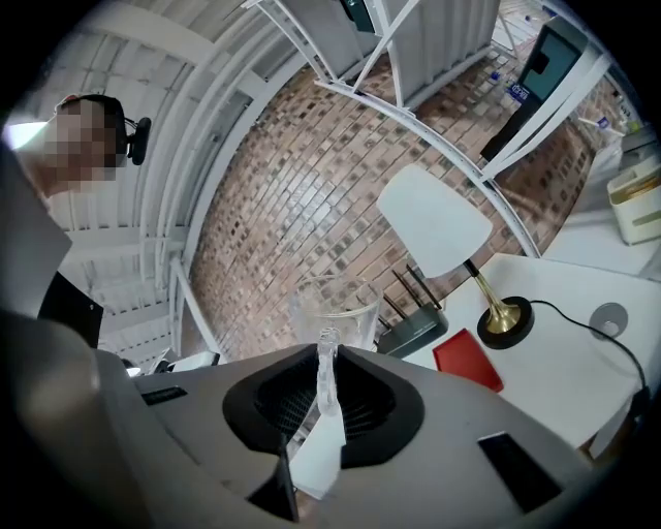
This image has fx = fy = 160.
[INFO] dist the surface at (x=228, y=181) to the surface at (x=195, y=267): 1128 millimetres
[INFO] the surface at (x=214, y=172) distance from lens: 1146 millimetres
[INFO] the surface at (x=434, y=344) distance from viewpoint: 385 millimetres
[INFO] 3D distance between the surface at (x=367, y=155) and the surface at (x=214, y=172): 1427 millimetres
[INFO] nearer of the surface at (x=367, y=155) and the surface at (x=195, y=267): The surface at (x=367, y=155)
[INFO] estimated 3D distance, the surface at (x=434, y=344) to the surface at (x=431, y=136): 749 millimetres
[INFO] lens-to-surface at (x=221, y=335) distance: 1429 millimetres
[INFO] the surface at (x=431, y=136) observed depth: 446 millimetres
